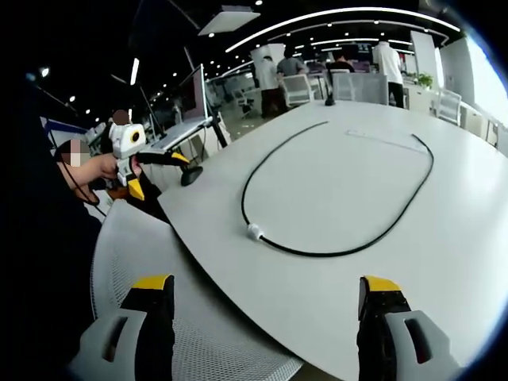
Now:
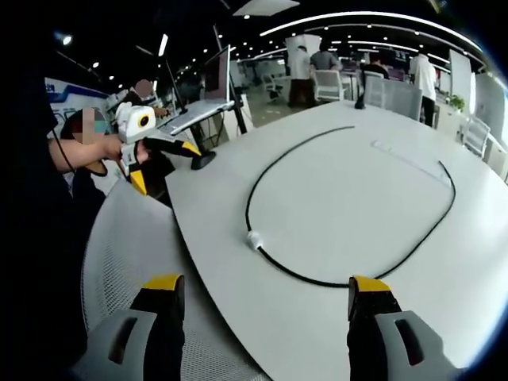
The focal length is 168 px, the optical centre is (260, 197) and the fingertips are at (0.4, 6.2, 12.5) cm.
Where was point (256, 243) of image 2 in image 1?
[257, 233]
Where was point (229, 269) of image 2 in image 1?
[235, 261]
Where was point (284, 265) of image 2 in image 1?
[287, 247]
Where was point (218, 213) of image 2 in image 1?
[215, 215]
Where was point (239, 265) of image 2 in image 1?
[243, 256]
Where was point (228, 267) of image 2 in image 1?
[234, 259]
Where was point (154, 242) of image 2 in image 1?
[157, 251]
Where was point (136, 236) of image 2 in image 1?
[139, 247]
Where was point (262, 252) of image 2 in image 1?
[264, 240]
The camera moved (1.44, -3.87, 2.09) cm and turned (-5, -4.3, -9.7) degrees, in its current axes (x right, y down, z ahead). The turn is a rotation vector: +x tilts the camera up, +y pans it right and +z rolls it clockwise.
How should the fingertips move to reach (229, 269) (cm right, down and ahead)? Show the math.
Match in image 1: (235, 261)
Lens distortion: small
With the camera's turn undone = (235, 261) rotated by (5, 4.3, 9.7) degrees = (239, 240)
Parallax in y = 240 − 269 = -29 px
Pixels from centre = 240 − 197 = 43 px
Depth = (focal length × move down − pixels from centre × move ahead) / parallax = (168 × (-3.87) − 43 × 2.09) / (-29) = (-650.16 − 89.87) / (-29) = -740.03 / (-29) = 25.5 cm
Right of the camera ≈ -5.1 cm
Down from the camera ≈ 11.8 cm
Offset = (right, down, depth) − fingertips = (-5.1, 11.8, 25.5) − (0.4, 6.2, 12.5) = (-5.5, 5.6, 13.0) cm
Between the fingers? no
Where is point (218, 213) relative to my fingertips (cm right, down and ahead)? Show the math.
Match in image 1: (215, 215)
Lens distortion: small
With the camera's turn undone = (215, 215) rotated by (5, 4.3, 9.7) degrees = (227, 194)
Parallax in y = 194 − 213 = -19 px
Pixels from centre = 194 − 197 = -3 px
Depth = (focal length × move down − pixels from centre × move ahead) / parallax = (168 × (-3.87) − (-3) × 2.09) / (-19) = (-650.16 − (-6.27)) / (-19) = -643.89 / (-19) = 33.9 cm
Right of the camera ≈ -8.7 cm
Down from the camera ≈ 3.2 cm
Offset = (right, down, depth) − fingertips = (-8.7, 3.2, 33.9) − (0.4, 6.2, 12.5) = (-9.1, -3.0, 21.4) cm
Between the fingers? no
